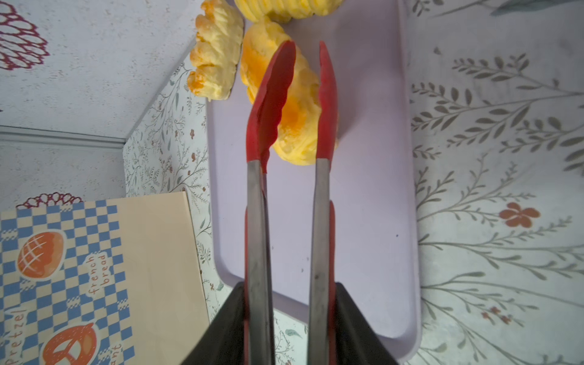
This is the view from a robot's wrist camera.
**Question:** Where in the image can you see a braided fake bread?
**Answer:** (298, 126)

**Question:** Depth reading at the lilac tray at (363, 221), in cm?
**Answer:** 17.3 centimeters

